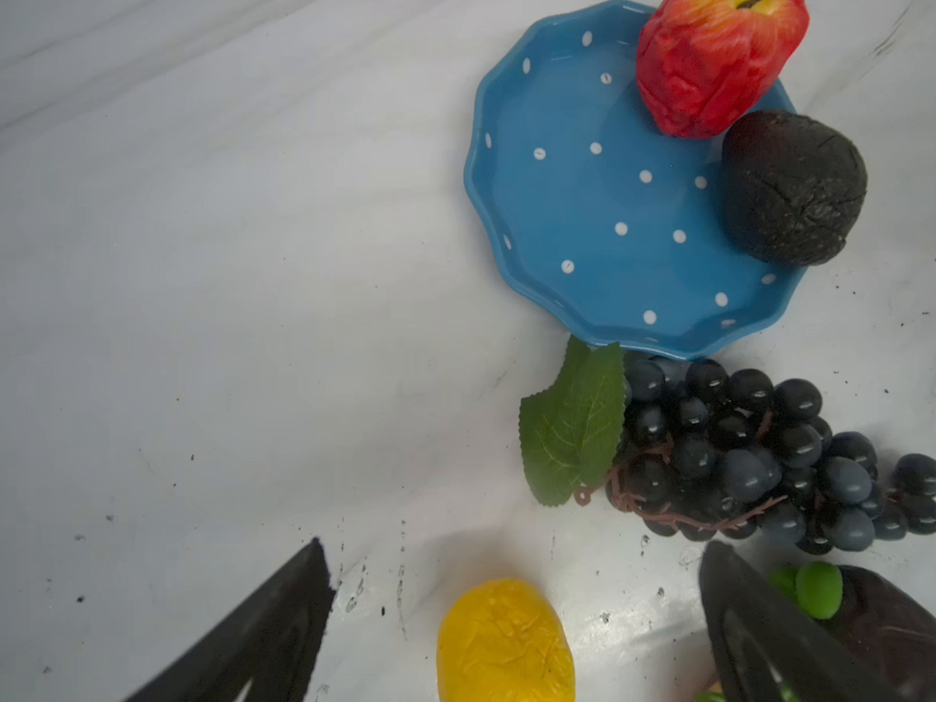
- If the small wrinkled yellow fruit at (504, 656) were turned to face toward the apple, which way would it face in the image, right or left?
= right
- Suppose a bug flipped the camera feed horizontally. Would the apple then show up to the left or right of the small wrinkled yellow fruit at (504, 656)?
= left
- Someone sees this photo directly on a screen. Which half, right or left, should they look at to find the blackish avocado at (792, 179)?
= right
